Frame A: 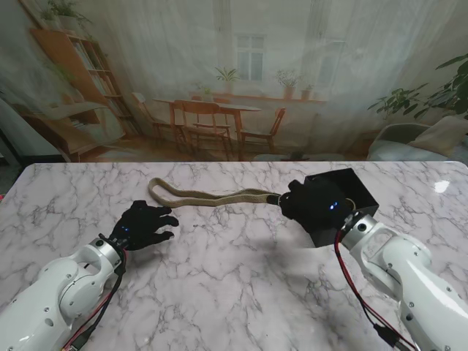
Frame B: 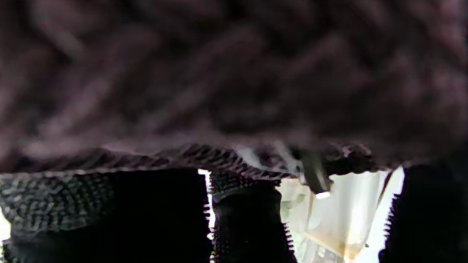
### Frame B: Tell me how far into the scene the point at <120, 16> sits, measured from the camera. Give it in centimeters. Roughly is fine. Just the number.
6

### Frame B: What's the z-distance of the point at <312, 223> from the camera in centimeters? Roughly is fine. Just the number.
122

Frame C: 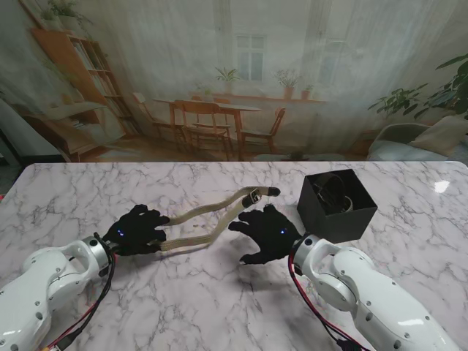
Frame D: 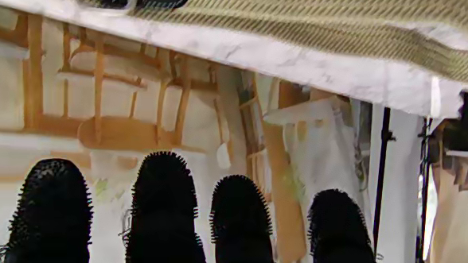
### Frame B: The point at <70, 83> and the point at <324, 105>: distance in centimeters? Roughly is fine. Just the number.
3

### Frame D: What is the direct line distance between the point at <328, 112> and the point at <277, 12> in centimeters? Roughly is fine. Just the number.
102

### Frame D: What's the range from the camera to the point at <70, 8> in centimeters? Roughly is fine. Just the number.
41

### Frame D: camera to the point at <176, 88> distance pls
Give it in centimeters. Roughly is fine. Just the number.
79

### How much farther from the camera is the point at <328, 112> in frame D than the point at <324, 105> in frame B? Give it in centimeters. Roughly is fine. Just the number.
122

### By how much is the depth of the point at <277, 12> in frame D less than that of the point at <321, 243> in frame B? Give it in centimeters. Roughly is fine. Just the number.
100

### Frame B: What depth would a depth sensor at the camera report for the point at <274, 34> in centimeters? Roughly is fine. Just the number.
6

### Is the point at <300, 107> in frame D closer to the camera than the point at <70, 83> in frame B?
No

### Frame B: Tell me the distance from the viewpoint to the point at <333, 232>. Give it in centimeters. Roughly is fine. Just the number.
133

